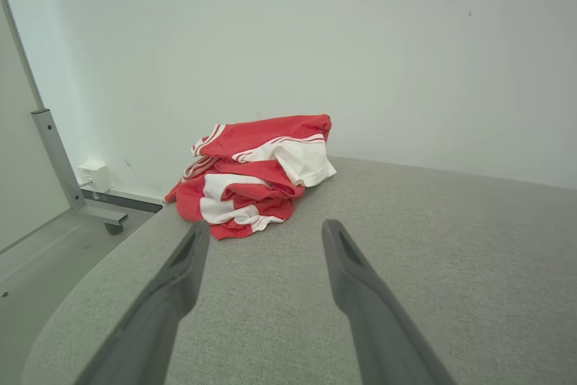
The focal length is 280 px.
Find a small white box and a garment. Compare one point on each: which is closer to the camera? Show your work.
Small white box: pixel (93, 170), depth ≈ 88.7 cm
Garment: pixel (263, 161), depth ≈ 34.0 cm
Depths: 34.0 < 88.7
Answer: garment
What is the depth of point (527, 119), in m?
0.53
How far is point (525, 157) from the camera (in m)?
0.56
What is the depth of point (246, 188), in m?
0.30
